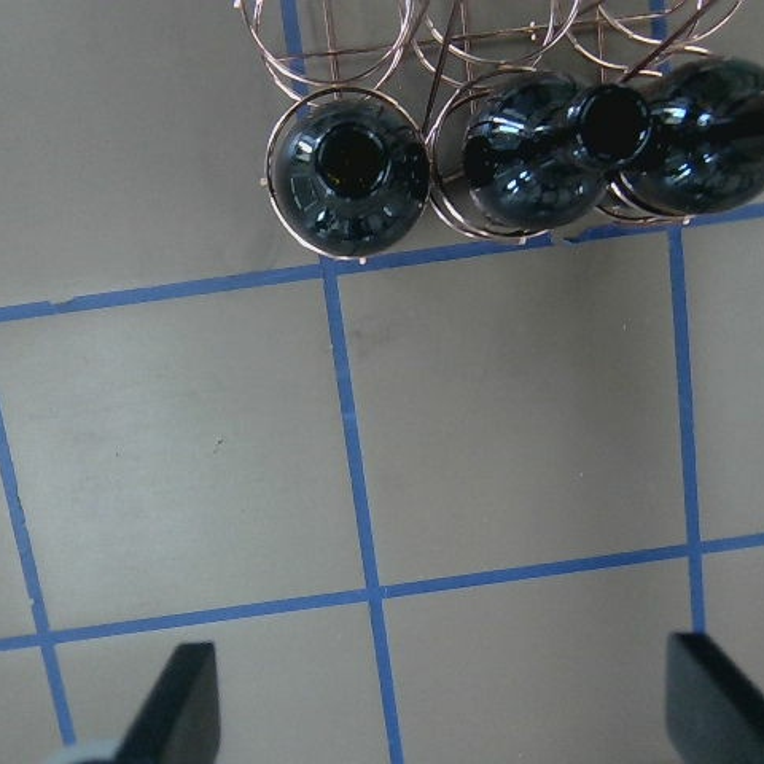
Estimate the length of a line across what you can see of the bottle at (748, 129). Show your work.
Physical span ≈ 6.4 cm
Edge pixels: (748, 62), (748, 199)
Apparent span = 199 - 62 = 137 px
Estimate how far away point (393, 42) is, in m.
0.47
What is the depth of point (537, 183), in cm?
32.5
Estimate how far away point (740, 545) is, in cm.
54.3
